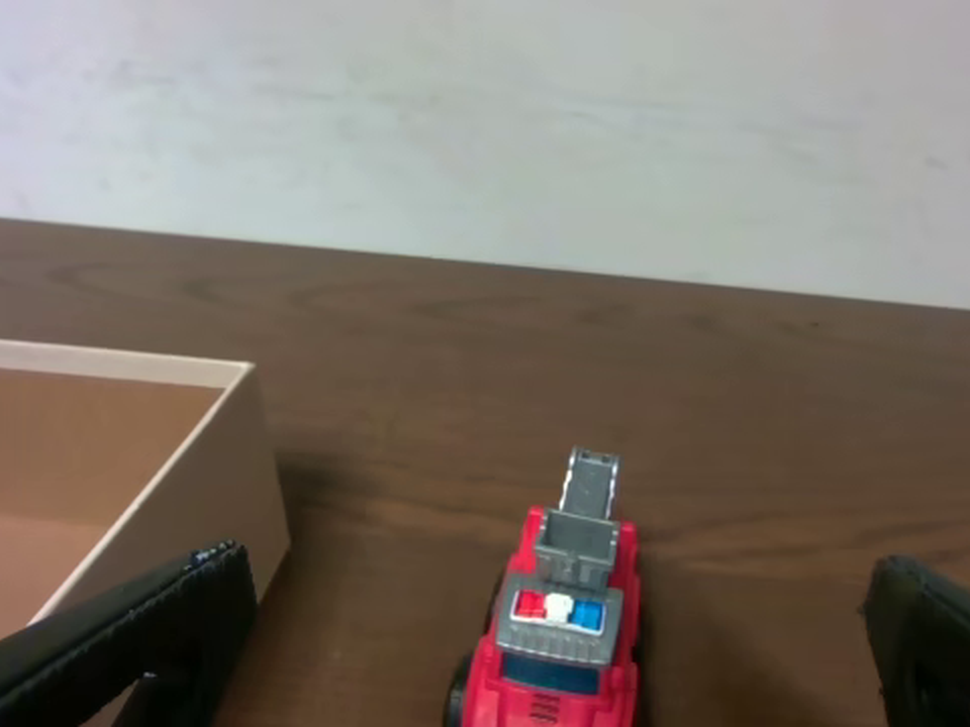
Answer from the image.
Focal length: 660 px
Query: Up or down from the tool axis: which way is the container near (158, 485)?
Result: down
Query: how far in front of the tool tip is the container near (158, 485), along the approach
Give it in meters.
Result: 0.096
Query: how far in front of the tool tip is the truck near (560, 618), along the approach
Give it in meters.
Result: 0.084
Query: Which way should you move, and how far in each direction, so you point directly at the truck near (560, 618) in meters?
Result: 0.002 right; 0.091 down
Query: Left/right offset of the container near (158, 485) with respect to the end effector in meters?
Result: 0.124 left
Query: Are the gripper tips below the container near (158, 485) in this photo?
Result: yes
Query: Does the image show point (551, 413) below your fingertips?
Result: no
